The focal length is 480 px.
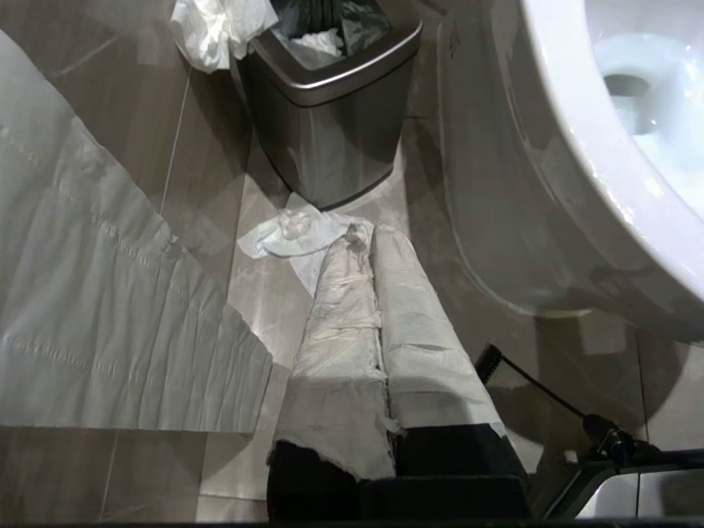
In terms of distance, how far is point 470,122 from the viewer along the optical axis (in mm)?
700

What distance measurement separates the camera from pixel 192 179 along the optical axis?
0.564m

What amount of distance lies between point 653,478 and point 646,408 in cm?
32.5

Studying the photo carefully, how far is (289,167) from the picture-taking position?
0.711m

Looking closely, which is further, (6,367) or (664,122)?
(664,122)

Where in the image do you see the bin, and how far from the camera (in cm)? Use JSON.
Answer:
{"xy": [328, 109], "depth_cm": 53.8}

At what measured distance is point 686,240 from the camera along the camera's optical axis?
31.6cm

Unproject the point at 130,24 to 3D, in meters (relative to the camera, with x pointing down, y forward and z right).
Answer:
(-0.202, 0.392, -0.187)

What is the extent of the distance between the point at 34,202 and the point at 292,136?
1.539ft

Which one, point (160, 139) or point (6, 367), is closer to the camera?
point (6, 367)

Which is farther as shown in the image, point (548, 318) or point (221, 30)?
point (548, 318)

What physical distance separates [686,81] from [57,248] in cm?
64.7

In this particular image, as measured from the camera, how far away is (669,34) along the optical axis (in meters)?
0.549

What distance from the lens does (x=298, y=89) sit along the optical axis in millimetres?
500

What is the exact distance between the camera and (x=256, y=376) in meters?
0.551

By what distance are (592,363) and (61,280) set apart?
0.752 meters

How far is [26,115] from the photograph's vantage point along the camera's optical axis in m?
0.140

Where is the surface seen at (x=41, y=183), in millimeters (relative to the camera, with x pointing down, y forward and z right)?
(-27, 152, -103)
